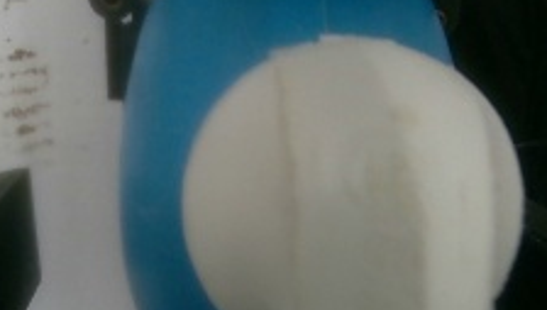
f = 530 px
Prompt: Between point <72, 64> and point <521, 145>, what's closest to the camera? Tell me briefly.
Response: Point <72, 64> is closest.

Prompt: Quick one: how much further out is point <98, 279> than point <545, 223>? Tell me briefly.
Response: Point <98, 279> is farther by 19.2 cm.

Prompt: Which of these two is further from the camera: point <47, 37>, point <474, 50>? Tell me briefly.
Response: The more distant is point <474, 50>.

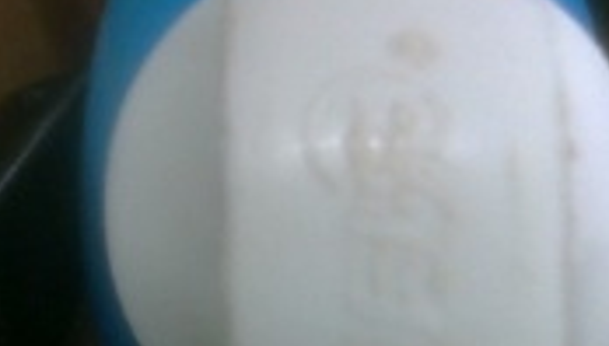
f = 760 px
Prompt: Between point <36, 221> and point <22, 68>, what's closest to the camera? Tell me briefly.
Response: Point <36, 221> is closest.

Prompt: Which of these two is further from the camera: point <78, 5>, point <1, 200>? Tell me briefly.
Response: The more distant is point <78, 5>.

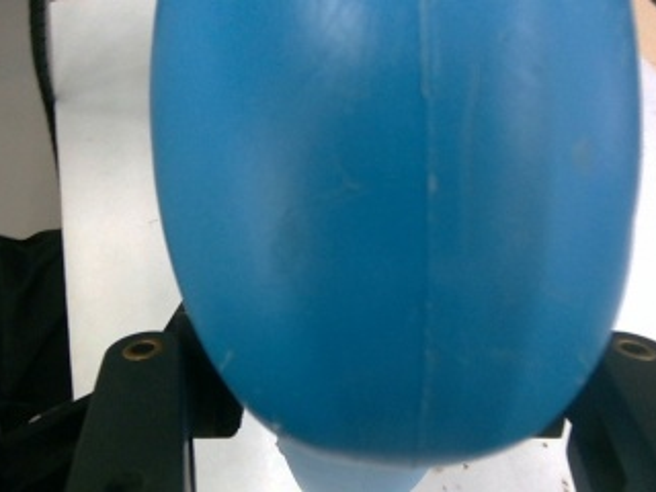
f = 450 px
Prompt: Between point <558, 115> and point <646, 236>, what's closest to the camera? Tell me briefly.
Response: Point <558, 115> is closest.

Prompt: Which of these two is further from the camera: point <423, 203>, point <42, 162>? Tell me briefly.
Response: The more distant is point <42, 162>.

